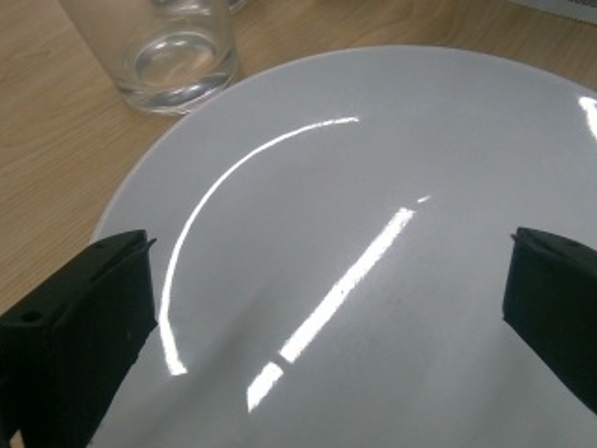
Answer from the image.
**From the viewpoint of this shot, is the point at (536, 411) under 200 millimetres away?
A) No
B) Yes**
B

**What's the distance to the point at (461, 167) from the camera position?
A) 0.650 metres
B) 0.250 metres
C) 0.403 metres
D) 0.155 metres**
D

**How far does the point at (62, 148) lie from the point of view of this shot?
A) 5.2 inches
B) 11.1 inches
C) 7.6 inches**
C

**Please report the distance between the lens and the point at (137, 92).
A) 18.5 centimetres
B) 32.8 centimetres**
A

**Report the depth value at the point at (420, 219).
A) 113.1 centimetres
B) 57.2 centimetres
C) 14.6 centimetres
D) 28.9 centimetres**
C

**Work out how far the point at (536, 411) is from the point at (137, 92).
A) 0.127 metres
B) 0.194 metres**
B

